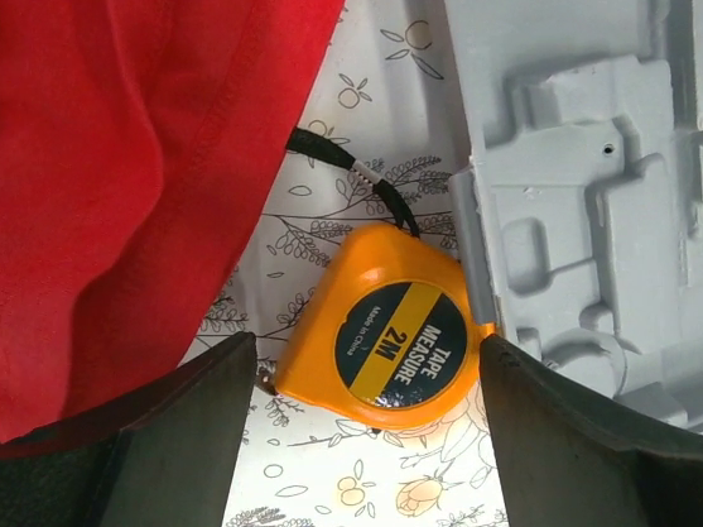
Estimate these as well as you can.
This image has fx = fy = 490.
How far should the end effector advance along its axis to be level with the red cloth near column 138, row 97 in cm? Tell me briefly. Around 2.4 centimeters to go.
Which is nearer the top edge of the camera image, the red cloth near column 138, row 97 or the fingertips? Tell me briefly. The red cloth near column 138, row 97 is nearer the top of the camera image than the fingertips.
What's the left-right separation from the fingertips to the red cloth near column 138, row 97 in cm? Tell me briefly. Looks like 5.2 centimeters to the left.
